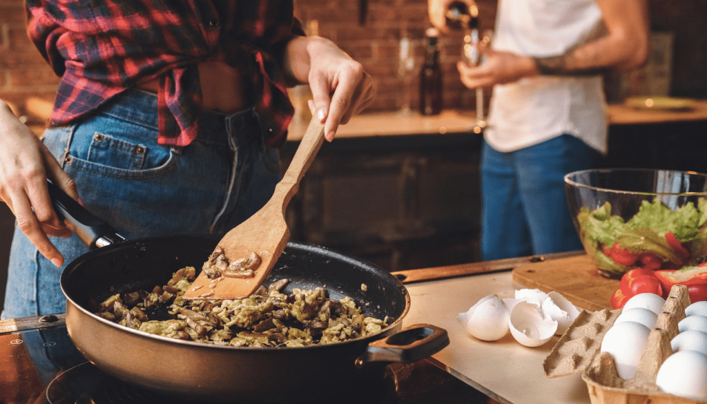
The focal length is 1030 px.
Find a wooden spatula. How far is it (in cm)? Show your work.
Location: (259, 232)
Endpoints: (215, 298), (322, 124)
Apparent size = √((322 − 215)² + (298 − 124)²) = 204 px
True size ≈ 20.2 cm
Distance from the camera = focal length × true size / apparent size = 1030 × 20.2 / 204 = 102.0 cm
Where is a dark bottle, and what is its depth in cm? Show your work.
Location: (431, 77)
Endpoints: (430, 114), (432, 28)
Apparent size = √((432 − 430)² + (114 − 28)²) = 86 px
True size ≈ 21.6 cm
Distance from the camera = focal length × true size / apparent size = 1030 × 21.6 / 86 = 258.7 cm
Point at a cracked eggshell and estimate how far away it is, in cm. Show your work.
Location: (487, 319)
Endpoints: (462, 322), (508, 313)
Apparent size = √((508 − 462)² + (322 − 313)²) = 47 px
True size ≈ 4.4 cm
Distance from the camera = focal length × true size / apparent size = 1030 × 4.4 / 47 = 96.4 cm
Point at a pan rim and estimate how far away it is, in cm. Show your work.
Location: (204, 344)
Endpoints: (65, 296), (408, 308)
Apparent size = √((408 − 65)² + (308 − 296)²) = 343 px
True size ≈ 27.9 cm
Distance from the camera = focal length × true size / apparent size = 1030 × 27.9 / 343 = 83.8 cm
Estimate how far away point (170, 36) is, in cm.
108.6
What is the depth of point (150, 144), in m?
1.107
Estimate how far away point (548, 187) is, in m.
1.839
